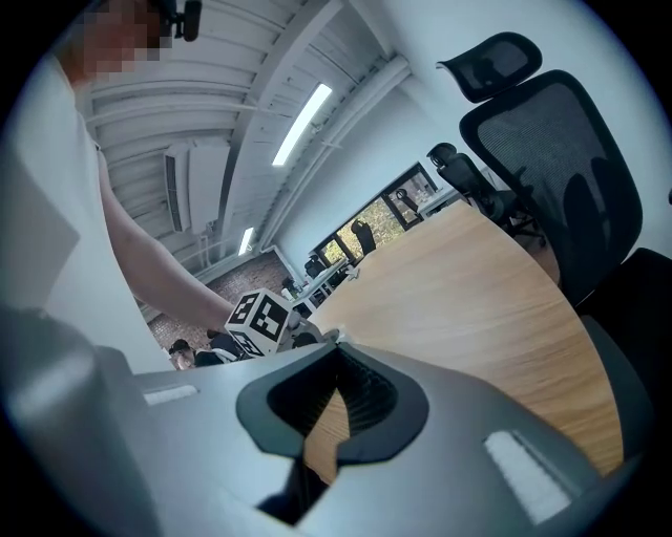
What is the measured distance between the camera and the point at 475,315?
0.189 metres

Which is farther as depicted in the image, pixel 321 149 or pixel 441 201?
pixel 321 149

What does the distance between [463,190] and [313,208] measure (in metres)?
3.170

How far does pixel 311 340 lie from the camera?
0.304 metres

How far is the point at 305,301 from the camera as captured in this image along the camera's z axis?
1.811m

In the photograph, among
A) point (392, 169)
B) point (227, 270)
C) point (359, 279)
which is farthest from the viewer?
point (227, 270)

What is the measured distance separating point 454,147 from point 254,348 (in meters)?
1.521

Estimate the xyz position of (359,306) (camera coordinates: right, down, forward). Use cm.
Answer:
(7.0, 12.6, 50.8)

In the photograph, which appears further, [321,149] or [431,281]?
[321,149]

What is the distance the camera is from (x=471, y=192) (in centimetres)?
100.6

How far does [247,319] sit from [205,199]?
2481 millimetres

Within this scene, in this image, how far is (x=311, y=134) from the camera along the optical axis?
2361mm

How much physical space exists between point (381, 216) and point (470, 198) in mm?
2118

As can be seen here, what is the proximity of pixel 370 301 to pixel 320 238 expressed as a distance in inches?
145.23

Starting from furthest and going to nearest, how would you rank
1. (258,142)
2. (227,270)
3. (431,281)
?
(227,270), (258,142), (431,281)

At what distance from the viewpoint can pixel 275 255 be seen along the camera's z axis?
15.965 feet

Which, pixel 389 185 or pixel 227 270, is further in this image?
pixel 227 270

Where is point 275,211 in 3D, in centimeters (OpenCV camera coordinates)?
(-146.1, -133.4, 345.1)

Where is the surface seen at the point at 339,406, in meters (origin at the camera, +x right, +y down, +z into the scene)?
(0.002, 0.225, 0.211)

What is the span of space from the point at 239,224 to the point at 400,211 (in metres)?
3.588

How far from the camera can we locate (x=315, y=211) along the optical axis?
3.682 metres

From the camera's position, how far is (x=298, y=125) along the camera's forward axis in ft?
4.586

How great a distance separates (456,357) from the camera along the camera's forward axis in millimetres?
160
